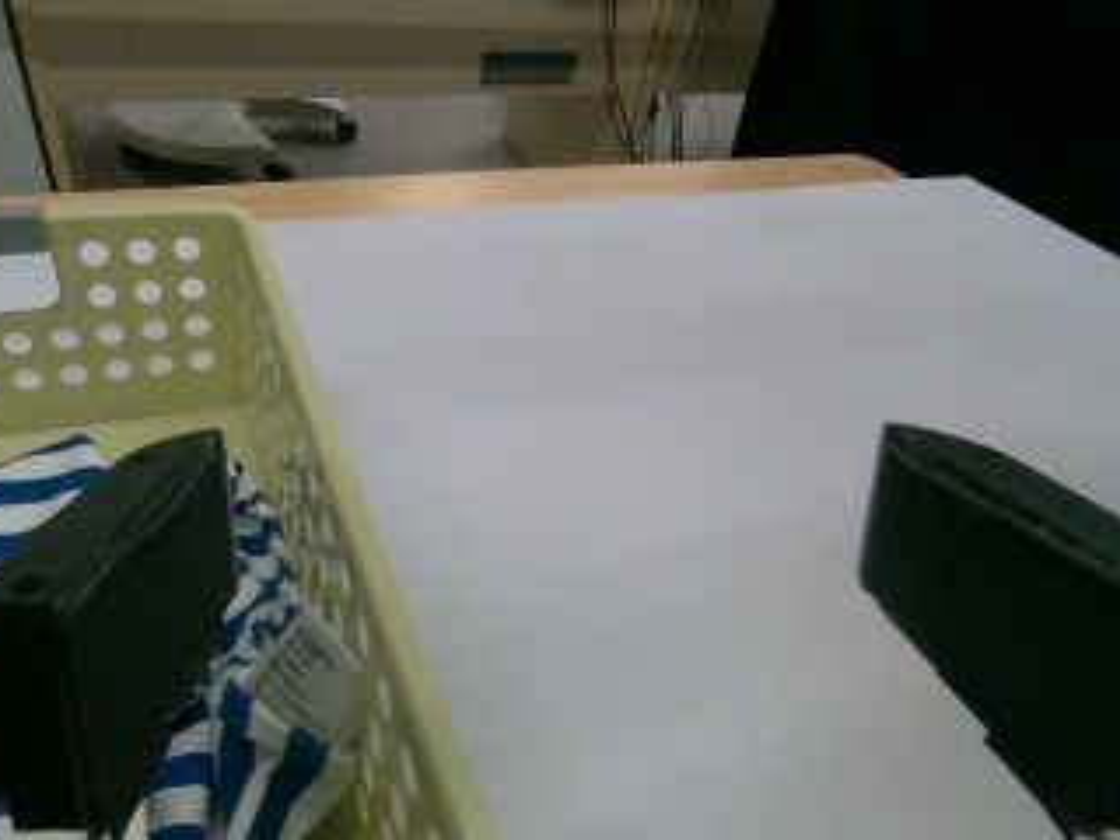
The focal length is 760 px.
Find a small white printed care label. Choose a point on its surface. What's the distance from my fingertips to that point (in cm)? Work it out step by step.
Where the fingertips would meet: pixel (531, 470), depth ≈ 11.4 cm
Small white printed care label: pixel (302, 680), depth ≈ 16.8 cm
Ahead = object depth − fingertip depth = 16.8 − 11.4 = 5.4 cm
Right of the fingertips ≈ -4.6 cm
Down from the fingertips ≈ 5.0 cm
Straight-line distance = √(ahead² + right² + down²) = √(5.4² + (-4.6)² + 5.0²) = 8.7 cm
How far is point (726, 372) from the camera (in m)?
0.366
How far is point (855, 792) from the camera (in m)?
0.215
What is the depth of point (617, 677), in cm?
23.5
